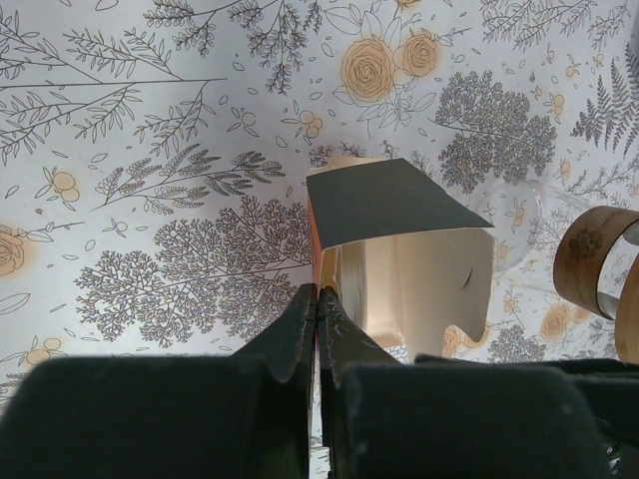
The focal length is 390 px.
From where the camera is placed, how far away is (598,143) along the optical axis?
351 mm

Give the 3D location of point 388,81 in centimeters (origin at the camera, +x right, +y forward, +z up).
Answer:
(4.5, 25.9, 10.8)

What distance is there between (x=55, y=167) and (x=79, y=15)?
0.08 metres

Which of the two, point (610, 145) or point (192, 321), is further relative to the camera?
point (610, 145)

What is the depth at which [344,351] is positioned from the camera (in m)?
0.08

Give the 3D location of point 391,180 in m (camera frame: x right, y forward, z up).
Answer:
(0.031, 0.168, 0.027)

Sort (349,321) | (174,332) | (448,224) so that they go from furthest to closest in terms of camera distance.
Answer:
(174,332)
(448,224)
(349,321)

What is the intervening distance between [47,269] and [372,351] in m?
0.21

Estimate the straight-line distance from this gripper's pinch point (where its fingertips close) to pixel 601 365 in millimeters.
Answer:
116

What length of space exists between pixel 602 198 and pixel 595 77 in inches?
4.56

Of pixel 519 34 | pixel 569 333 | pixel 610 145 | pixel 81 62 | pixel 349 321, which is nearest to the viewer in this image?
pixel 349 321

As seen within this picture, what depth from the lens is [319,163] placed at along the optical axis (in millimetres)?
258

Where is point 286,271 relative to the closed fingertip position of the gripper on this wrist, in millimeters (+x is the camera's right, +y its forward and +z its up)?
(-22, 122, -1)

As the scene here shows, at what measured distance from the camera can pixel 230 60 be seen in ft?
0.72

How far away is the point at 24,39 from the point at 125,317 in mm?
155

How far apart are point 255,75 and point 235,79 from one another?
0.48 inches

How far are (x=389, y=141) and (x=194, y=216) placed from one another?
0.464 feet

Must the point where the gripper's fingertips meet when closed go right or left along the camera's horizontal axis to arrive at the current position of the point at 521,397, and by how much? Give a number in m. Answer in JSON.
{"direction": "right", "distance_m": 0.018}

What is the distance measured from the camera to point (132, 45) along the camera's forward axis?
0.20 m

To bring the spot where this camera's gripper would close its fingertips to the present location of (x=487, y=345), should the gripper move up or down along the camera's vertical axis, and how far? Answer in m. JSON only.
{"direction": "down", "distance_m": 0.080}

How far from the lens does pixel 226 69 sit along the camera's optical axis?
22.1 cm

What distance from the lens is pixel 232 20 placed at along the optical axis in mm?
215

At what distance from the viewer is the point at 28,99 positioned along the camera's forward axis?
0.629 feet

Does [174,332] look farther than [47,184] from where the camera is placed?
Yes

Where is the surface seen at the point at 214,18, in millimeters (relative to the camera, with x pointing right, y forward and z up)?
(-59, 211, 123)

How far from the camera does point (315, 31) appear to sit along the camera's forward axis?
23.3 centimetres

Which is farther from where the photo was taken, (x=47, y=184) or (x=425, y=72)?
(x=425, y=72)
